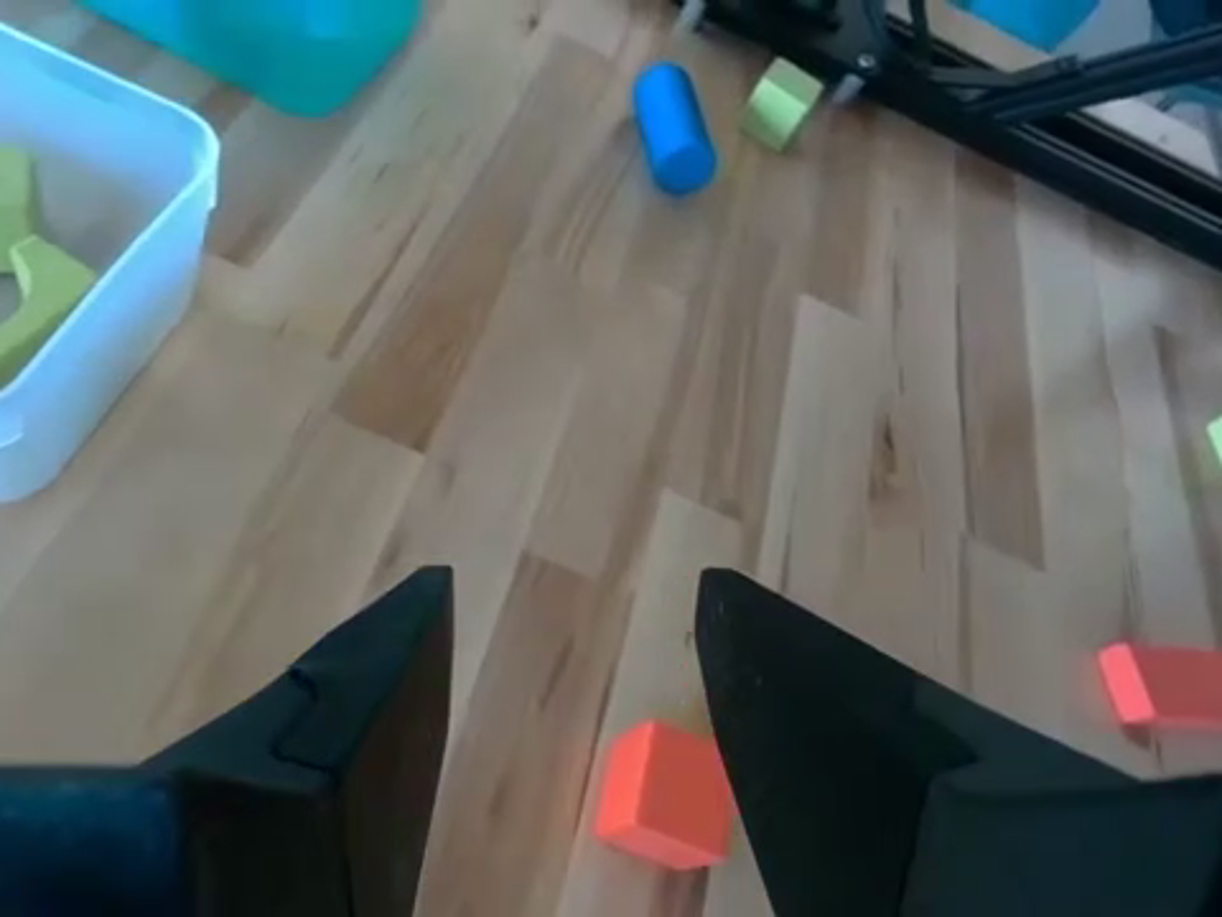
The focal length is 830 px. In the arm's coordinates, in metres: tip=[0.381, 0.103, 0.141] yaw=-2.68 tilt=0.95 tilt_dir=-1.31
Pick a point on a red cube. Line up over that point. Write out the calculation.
Red cube: pixel (665, 793)
Where the gripper would land: (407, 817)
Gap right in the image ≈ 0.068 m
Gap up in the image ≈ 0.005 m
Image right, in the arm's axes = (cos(yaw), sin(yaw)) = (cos(-2.68), sin(-2.68)) = (-0.895, -0.445)
Image up, in the arm's axes = (-sin(yaw), cos(yaw)) = (0.445, -0.895)
Move = gap right × image right + gap up × image up = 0.068 × (-0.895, -0.445) + 0.005 × (0.445, -0.895) = (-0.059, -0.035) m
Goal = tip + move = (0.381, 0.103) + (-0.059, -0.035) = (0.322, 0.068) m
Distance to move = √((-0.059)² + (-0.035)²) = 0.069 m
Already lined up (within 0.02 m)? 0.069 ≥ 0.02, so no
